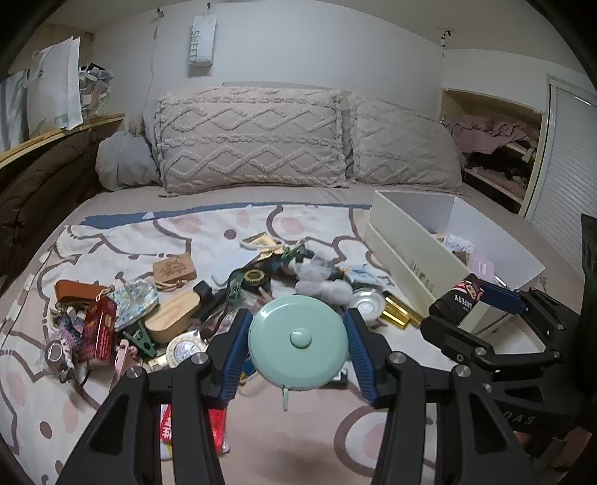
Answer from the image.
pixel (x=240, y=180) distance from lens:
0.712 m.
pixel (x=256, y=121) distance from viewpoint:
0.646 m.
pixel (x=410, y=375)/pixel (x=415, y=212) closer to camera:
Pixel (x=410, y=375).
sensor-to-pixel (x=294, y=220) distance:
0.468 m.
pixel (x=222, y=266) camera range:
0.357 m.
